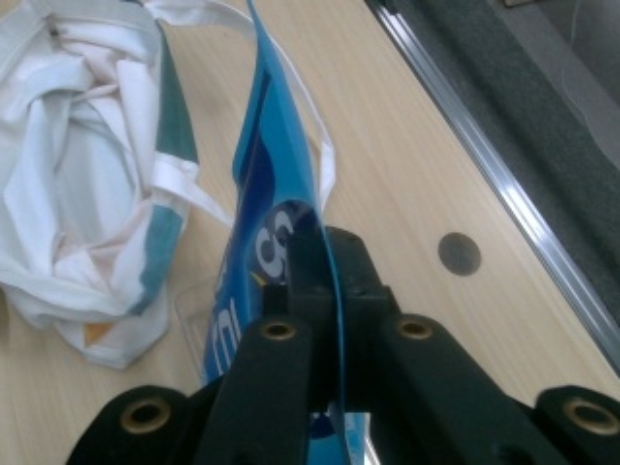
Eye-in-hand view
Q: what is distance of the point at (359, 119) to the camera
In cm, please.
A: 50.7 cm.
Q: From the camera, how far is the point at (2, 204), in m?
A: That's 0.350 m.
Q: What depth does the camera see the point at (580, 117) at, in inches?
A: Roughly 59.4 in from the viewpoint.
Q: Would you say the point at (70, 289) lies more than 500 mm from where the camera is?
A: no
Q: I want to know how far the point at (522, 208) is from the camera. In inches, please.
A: It's about 52.2 in away.
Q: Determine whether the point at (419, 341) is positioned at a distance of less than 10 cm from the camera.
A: yes
